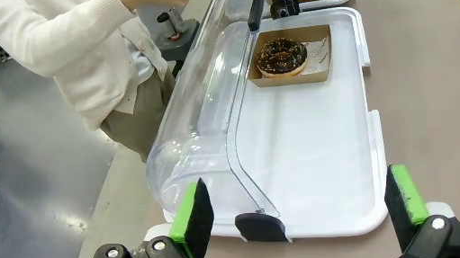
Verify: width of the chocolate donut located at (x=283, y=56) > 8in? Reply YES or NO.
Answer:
NO.
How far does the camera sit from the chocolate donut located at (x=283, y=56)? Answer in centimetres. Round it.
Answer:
58
